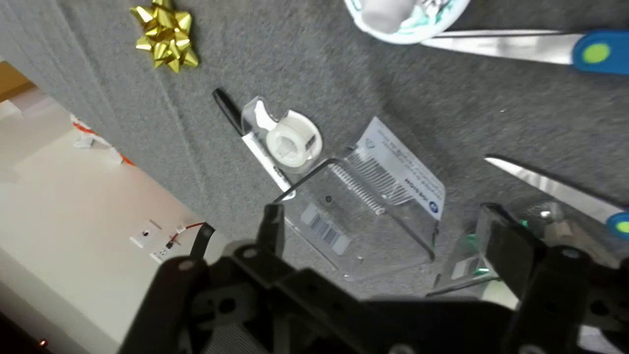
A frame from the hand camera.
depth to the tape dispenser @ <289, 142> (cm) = 33.5
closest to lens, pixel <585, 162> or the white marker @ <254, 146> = pixel <585, 162>
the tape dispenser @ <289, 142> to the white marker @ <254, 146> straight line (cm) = 5.7
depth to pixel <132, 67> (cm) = 40.8
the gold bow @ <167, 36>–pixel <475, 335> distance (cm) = 33.1
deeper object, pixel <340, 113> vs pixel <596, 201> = pixel <340, 113>
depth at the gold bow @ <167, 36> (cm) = 31.9
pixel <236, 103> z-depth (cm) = 35.6
